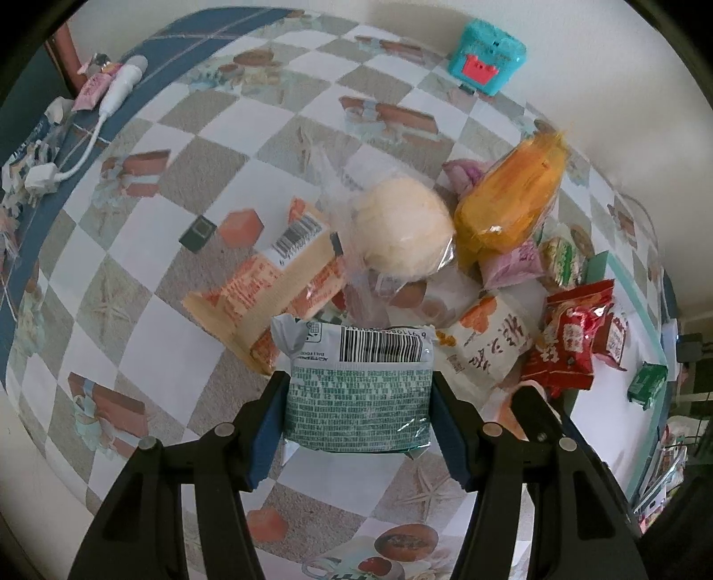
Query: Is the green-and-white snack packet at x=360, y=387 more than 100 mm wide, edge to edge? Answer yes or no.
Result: No
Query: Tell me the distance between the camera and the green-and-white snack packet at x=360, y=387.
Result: 97 mm
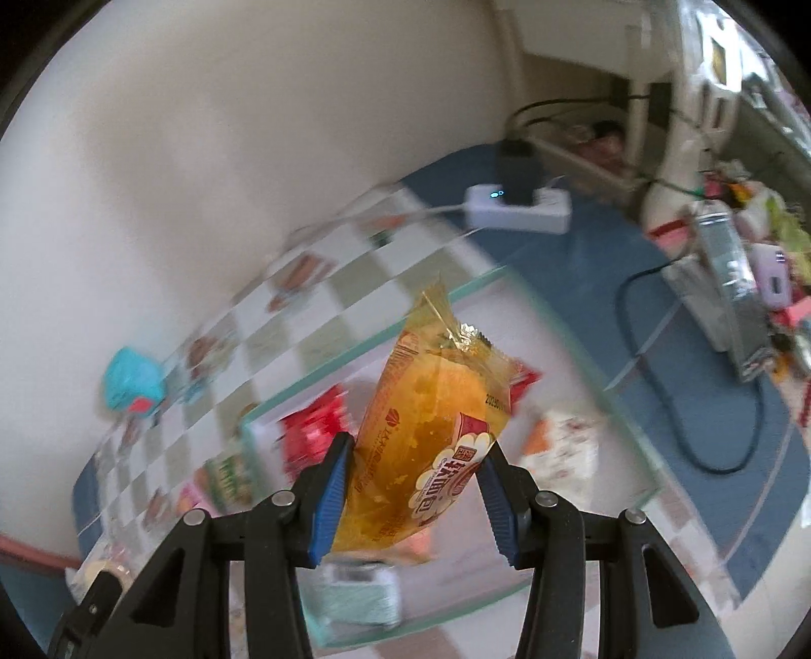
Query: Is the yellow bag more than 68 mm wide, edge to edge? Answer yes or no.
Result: No
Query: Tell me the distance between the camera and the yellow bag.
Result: 85 mm
